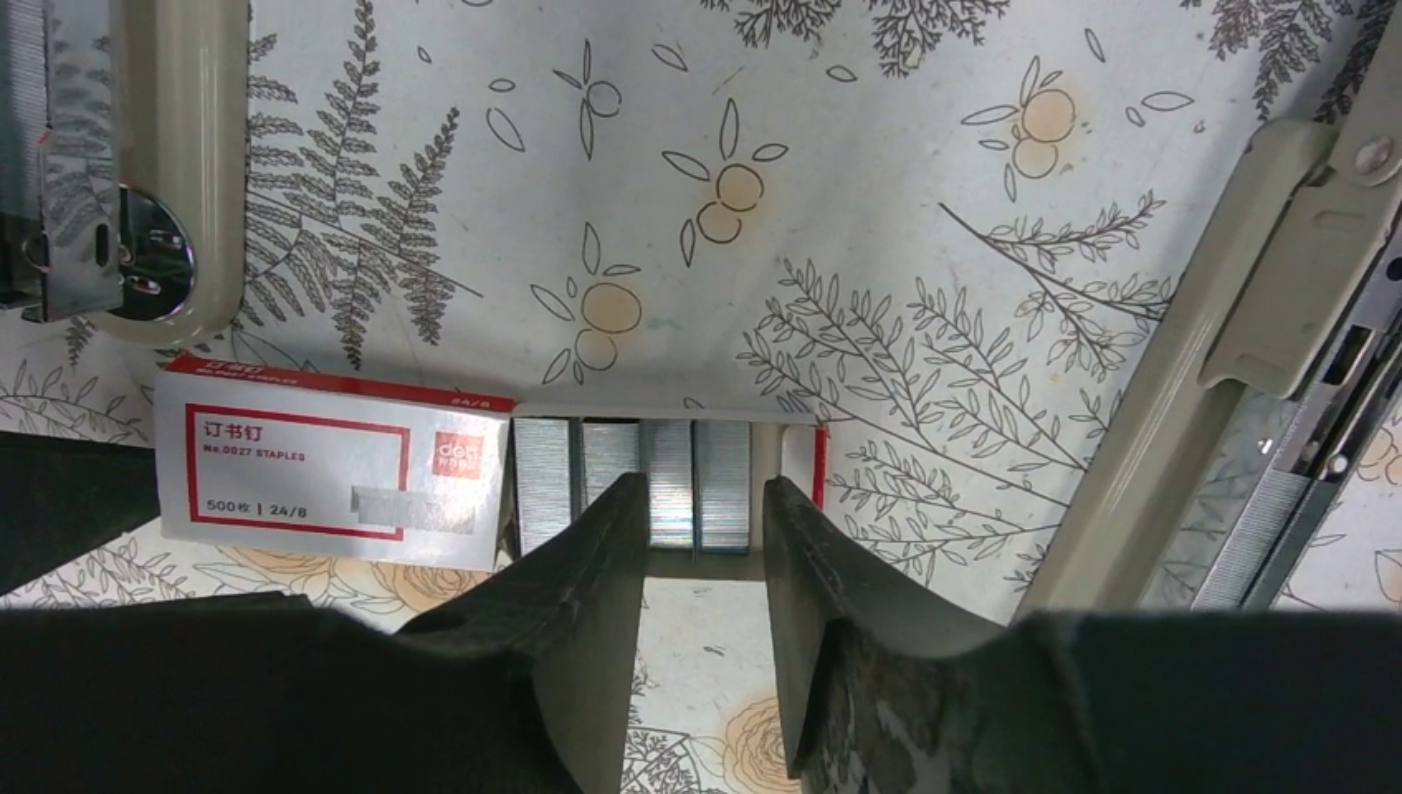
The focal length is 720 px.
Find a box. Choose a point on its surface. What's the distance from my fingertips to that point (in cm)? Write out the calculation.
Where the fingertips would meet: at (703, 493), depth ~ 14.9 cm
Box: at (313, 463), depth ~ 14.8 cm
Forward = object depth - fingertip depth = 14.8 - 14.9 = -0.1 cm
Right of the fingertips ~ -8.1 cm
Down from the fingertips ~ -0.6 cm
Straight-line distance = sqrt(forward**2 + right**2 + down**2) = sqrt((-0.1)**2 + (-8.1)**2 + (-0.6)**2) = 8.1 cm
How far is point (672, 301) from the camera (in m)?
0.152
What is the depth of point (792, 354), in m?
0.155
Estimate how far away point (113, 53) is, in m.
0.128
